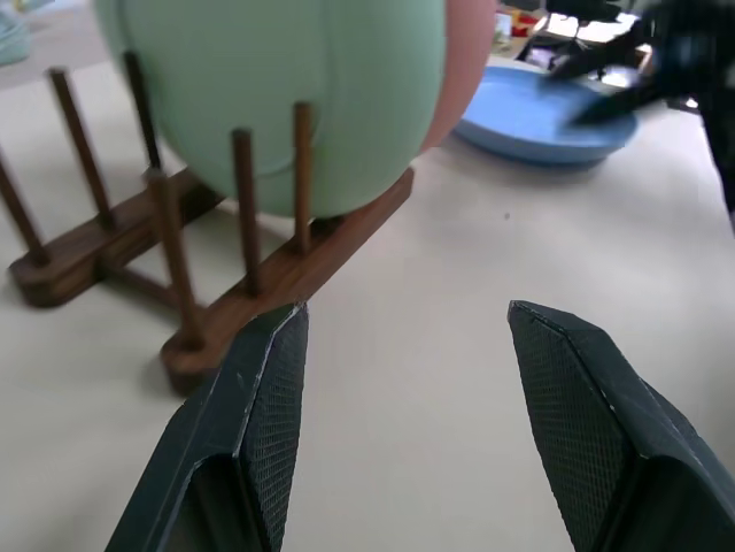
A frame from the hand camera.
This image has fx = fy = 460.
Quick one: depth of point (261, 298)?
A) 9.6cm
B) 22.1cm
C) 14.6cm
B
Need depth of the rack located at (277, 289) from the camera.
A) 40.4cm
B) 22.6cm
B
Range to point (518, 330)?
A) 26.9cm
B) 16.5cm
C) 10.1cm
C
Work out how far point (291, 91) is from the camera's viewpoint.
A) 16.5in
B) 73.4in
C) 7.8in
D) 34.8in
C
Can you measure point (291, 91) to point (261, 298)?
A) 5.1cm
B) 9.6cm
B
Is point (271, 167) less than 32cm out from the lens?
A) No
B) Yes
B
